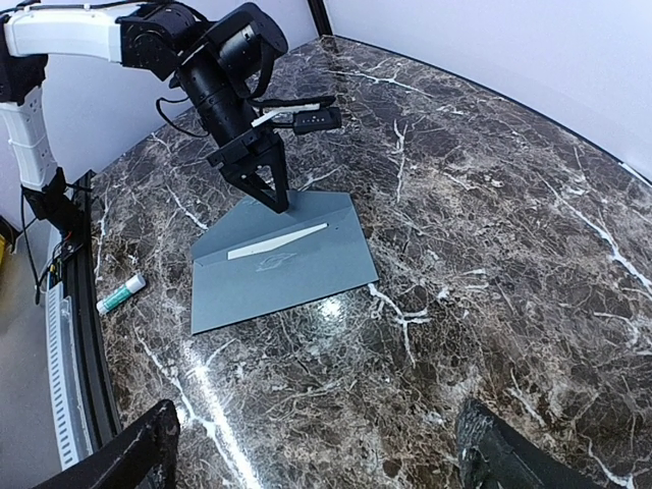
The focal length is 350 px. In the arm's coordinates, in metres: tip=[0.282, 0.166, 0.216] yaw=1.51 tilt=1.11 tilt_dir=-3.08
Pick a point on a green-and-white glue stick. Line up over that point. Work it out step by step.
Green-and-white glue stick: at (137, 282)
Going straight down, the gripper lands at: (379, 453)
Error right in the picture ≈ -0.303 m
Error up in the picture ≈ 0.207 m
Picture right, in the arm's axes = (cos(yaw), sin(yaw)) = (cos(1.51), sin(1.51)) = (0.061, 0.998)
Picture up, in the arm's axes = (-sin(yaw), cos(yaw)) = (-0.998, 0.061)
Move = error right × picture right + error up × picture up = -0.303 × (0.061, 0.998) + 0.207 × (-0.998, 0.061) = (-0.225, -0.290) m
New position = tip + move = (0.282, 0.166) + (-0.225, -0.290) = (0.057, -0.124) m
Distance to move = √((-0.225)² + (-0.290)²) = 0.367 m
Lined up already (within 0.02 m)? 0.367 ≥ 0.02, so no
